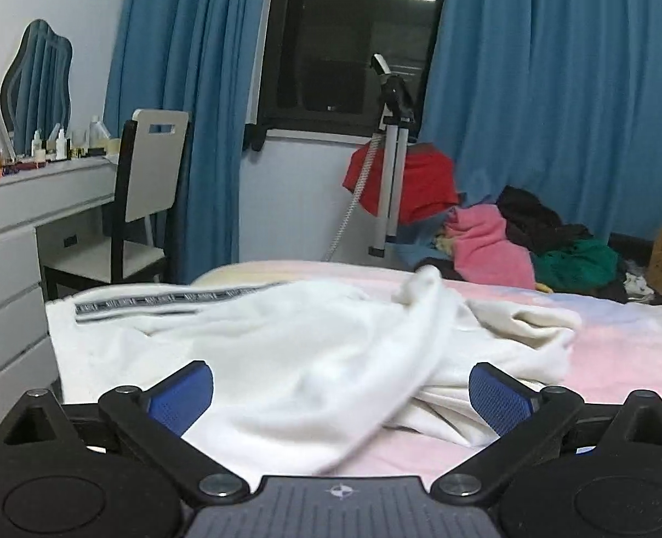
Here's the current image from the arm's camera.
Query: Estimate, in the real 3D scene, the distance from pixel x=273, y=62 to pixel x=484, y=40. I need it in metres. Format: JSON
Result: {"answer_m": 1.00}
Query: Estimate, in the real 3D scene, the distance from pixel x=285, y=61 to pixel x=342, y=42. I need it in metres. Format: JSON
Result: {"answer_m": 0.29}
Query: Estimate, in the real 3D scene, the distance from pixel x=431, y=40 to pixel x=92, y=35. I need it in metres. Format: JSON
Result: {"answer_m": 1.65}
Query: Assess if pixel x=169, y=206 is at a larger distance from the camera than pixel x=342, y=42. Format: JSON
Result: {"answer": false}
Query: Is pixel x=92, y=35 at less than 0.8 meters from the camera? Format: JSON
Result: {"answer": false}
